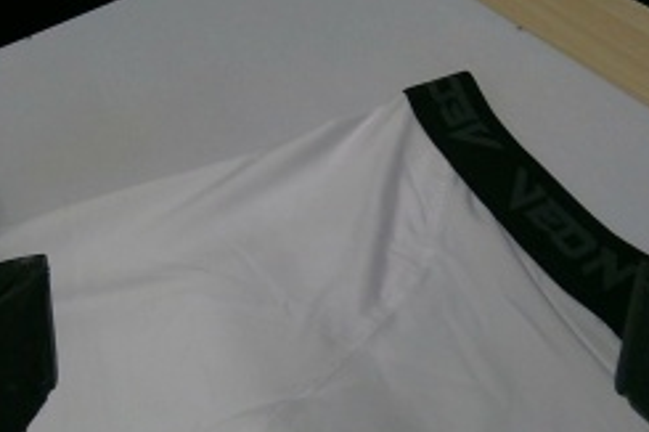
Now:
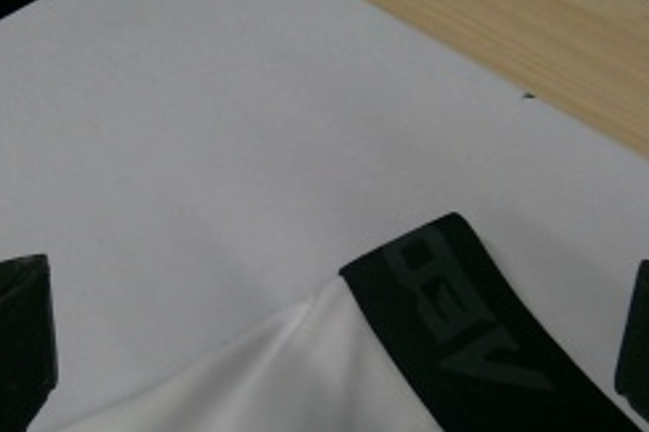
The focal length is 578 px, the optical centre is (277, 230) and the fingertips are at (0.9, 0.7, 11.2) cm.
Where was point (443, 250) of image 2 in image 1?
[458, 87]
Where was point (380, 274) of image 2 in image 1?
[423, 94]
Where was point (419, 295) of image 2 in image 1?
[442, 104]
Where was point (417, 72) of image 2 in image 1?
[456, 12]
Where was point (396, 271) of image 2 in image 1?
[431, 92]
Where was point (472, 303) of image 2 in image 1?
[470, 111]
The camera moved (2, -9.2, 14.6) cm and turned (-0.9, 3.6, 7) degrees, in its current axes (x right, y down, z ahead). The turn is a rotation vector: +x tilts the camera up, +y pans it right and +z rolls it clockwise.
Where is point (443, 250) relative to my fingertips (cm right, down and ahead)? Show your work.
Same point in image 1: (458, 87)
Lens distortion: small
With the camera's turn undone = (458, 87) rotated by (0.9, -3.6, -7) degrees = (401, 61)
Shift in y = 61 - 250 = -189 px
Pixels from centre = 61 - 230 = -169 px
Depth = (focal length * move down - pixels from centre * move ahead) / shift = (578 * (-9.2) - (-169) * 14.6) / (-189) = (-5317.6 - (-2467.4)) / (-189) = -2850.2 / (-189) = 15.1 cm
Right of the camera = (x - centre x) * depth / focal length = (443 - 277) * 15.1 / 578 = 4.3 cm
Down from the camera = (y - centre y) * depth / focal length = (250 - 230) * 15.1 / 578 = 0.5 cm
From the fingertips = (right, down, depth) - fingertips = (4.3, 0.5, 15.1) - (0.9, 0.7, 11.2) = (3.4, -0.2, 3.9) cm
Would the fingertips close on that exact spot? no
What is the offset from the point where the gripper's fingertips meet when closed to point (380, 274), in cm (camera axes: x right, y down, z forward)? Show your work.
Same point in image 1: (423, 94)
Lens distortion: small
With the camera's turn undone = (423, 94) rotated by (0.9, -3.6, -7) degrees = (368, 72)
Shift in y = 72 - 274 = -202 px
Pixels from centre = 72 - 230 = -158 px
Depth = (focal length * move down - pixels from centre * move ahead) / shift = (578 * (-9.2) - (-158) * 14.6) / (-202) = (-5317.6 - (-2306.8)) / (-202) = -3010.8 / (-202) = 14.9 cm
Right of the camera = (x - centre x) * depth / focal length = (380 - 277) * 14.9 / 578 = 2.7 cm
Down from the camera = (y - centre y) * depth / focal length = (274 - 230) * 14.9 / 578 = 1.1 cm
From the fingertips = (right, down, depth) - fingertips = (2.7, 1.1, 14.9) - (0.9, 0.7, 11.2) = (1.8, 0.4, 3.7) cm
Would the fingertips close on that exact spot? no
